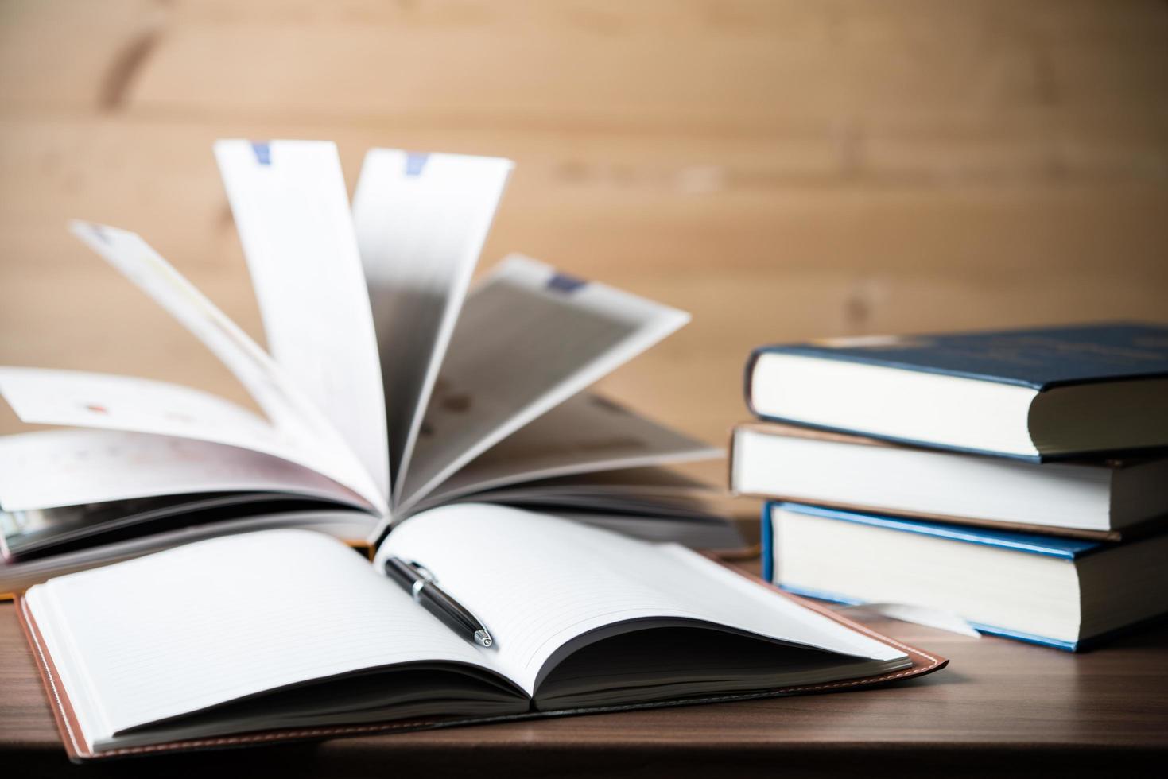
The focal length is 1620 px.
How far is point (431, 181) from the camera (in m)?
0.742
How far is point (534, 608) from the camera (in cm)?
55.0
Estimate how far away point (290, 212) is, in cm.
70.1
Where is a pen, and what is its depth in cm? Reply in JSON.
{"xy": [436, 599], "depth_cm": 57.6}
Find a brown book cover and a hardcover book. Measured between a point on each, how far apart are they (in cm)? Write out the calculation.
Brown book cover: pixel (430, 723), depth ≈ 51.2 cm
Hardcover book: pixel (405, 651), depth ≈ 51.5 cm
Gap across the image ≈ 2.4 cm
Depth gap = 51.5 − 51.2 = 0.3 cm
Total distance = √(gap across the image² + depth gap²) = √(2.4² + 0.3²) = 2.4 cm
